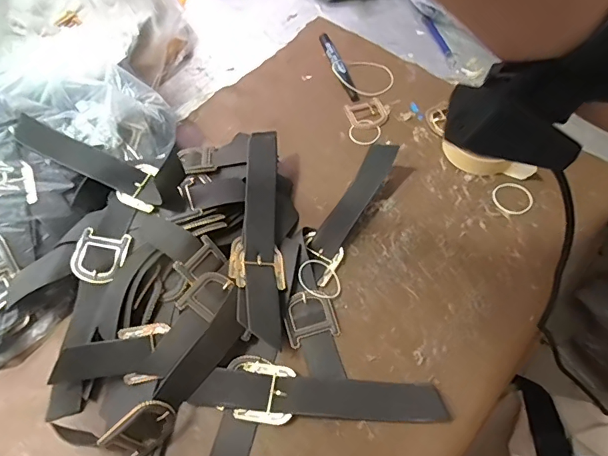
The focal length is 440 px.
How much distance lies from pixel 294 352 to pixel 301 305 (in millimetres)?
45

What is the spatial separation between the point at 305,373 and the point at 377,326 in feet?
0.265

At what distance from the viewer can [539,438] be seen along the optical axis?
463mm

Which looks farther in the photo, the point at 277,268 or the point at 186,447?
the point at 277,268

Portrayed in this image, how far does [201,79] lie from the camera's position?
0.628 m

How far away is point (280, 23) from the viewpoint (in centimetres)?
68.5

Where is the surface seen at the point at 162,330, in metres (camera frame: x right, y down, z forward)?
(-0.126, 0.091, 0.395)

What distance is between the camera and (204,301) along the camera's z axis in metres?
0.401

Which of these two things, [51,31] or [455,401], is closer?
[455,401]

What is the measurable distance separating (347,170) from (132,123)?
25.1 centimetres

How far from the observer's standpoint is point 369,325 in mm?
421

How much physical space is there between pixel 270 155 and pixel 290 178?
0.054m

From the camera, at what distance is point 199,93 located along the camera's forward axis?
610 mm

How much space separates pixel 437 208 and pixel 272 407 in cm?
26.6

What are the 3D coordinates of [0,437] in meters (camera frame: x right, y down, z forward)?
(-0.265, 0.183, 0.388)

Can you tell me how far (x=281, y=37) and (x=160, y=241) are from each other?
0.401 metres

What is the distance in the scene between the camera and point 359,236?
470 mm

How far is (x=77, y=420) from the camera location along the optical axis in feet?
1.275

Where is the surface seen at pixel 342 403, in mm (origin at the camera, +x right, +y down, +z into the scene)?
(33, 150, 381)

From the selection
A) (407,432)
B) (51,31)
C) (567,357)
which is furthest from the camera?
(567,357)

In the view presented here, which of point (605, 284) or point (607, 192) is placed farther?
point (605, 284)

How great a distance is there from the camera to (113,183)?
452mm

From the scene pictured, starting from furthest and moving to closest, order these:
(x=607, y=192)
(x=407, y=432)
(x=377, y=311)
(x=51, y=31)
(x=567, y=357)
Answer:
(x=567, y=357) > (x=51, y=31) > (x=607, y=192) > (x=377, y=311) > (x=407, y=432)
